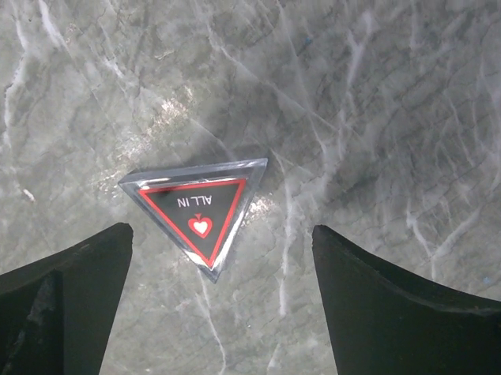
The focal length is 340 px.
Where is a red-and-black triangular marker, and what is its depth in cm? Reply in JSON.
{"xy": [195, 199], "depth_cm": 16.1}
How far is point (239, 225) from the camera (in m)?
0.168
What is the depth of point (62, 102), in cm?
16.2
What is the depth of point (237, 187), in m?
0.154
